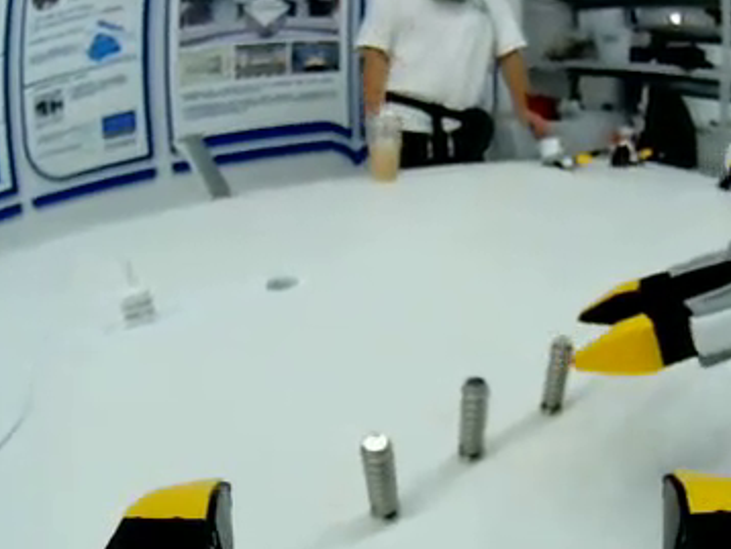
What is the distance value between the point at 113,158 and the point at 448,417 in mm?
2097

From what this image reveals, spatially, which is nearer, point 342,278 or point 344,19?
point 342,278

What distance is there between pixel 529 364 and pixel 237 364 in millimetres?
245

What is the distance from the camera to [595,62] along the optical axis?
2057 mm

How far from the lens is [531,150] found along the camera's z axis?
56.47 inches

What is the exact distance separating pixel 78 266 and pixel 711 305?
822mm

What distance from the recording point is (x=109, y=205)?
186.5 cm

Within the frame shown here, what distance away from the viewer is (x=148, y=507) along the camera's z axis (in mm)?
84

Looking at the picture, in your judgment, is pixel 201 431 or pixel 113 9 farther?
pixel 113 9

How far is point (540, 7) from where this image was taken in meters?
2.392

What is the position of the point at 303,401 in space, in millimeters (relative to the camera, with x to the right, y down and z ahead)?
(-48, 92, 309)

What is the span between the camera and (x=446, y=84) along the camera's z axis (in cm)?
135.6

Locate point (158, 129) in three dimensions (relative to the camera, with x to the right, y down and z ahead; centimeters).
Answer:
(-102.5, -68.5, 184.5)

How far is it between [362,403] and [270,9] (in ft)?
7.030

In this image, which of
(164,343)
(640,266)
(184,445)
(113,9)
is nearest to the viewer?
(184,445)

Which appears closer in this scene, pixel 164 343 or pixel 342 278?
pixel 164 343

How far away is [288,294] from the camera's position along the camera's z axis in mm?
482

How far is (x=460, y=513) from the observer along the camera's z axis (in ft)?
0.673

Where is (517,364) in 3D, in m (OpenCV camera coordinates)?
(0.121, 0.073, 0.327)

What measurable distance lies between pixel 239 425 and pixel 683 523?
0.911ft

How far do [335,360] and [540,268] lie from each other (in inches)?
11.63

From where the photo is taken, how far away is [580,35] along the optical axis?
7.291ft

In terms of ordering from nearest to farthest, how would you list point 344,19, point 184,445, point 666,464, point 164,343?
point 666,464, point 184,445, point 164,343, point 344,19
